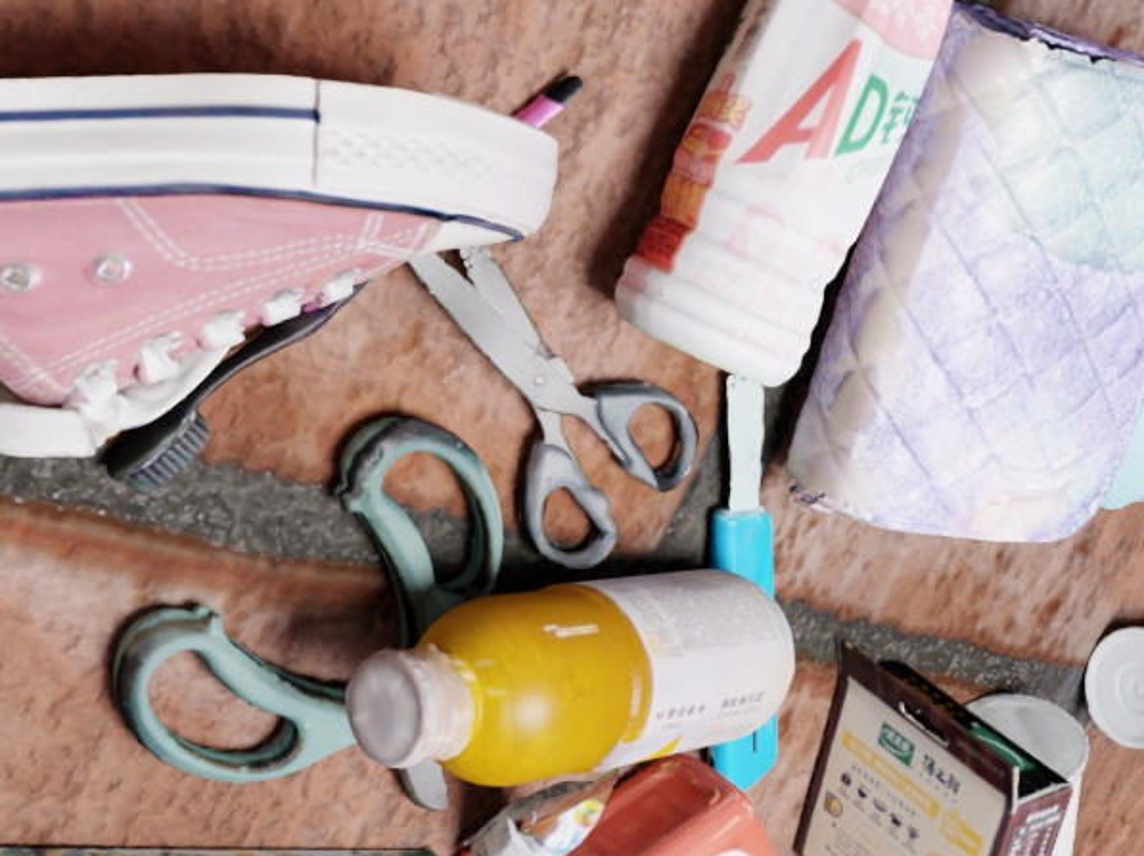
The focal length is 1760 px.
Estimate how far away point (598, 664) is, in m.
0.589
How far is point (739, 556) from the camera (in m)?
0.708
